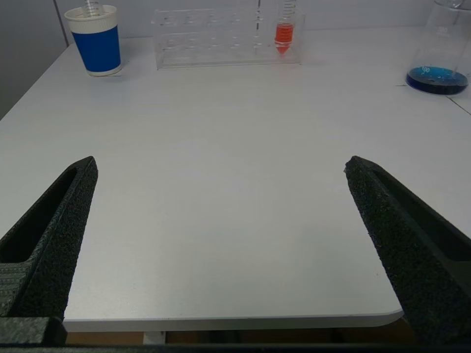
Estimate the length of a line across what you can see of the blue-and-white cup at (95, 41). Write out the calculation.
Real size ~ 6.7 cm
Edges: (75, 43), (118, 39)
Apparent size = sqrt((118 - 75)**2 + (43 - 39)**2) = 43 px
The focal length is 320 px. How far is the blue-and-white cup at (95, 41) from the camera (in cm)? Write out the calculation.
Distance from the camera = focal length * real size / apparent size = 320 * 6.7 / 43 = 49.9 cm
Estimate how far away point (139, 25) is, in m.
0.663
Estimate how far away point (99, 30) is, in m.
0.479
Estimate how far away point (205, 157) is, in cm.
34.7
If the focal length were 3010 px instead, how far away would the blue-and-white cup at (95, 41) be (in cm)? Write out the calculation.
Distance from the camera = focal length * real size / apparent size = 3010 * 6.7 / 43 = 469.0 cm
